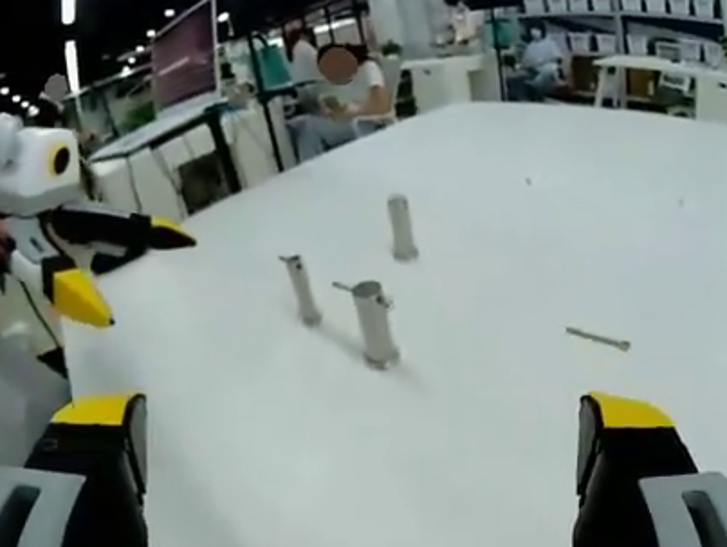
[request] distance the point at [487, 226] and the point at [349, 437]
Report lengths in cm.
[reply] 28.3 cm
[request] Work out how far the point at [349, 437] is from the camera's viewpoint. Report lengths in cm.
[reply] 22.3 cm
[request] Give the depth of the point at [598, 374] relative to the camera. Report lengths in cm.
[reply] 21.5 cm
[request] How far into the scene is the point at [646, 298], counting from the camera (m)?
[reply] 0.254 m
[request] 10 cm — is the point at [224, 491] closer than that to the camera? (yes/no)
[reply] no
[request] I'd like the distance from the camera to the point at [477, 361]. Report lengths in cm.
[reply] 25.4 cm
